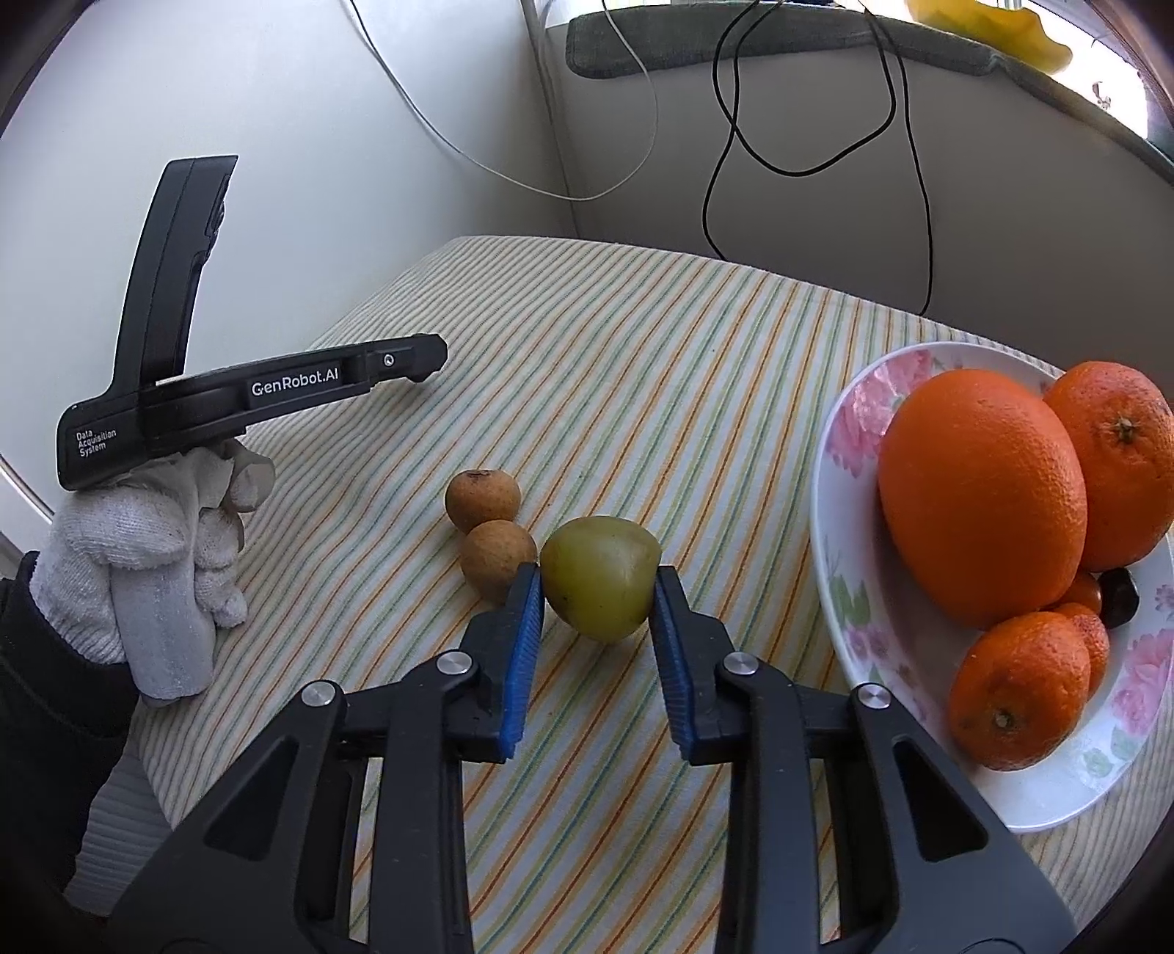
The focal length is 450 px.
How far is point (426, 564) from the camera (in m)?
0.16
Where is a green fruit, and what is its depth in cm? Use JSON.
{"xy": [601, 564], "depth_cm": 10.4}
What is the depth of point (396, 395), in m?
0.23
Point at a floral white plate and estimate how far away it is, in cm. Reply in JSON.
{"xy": [890, 637], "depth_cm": 9.3}
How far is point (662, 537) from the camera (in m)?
0.15
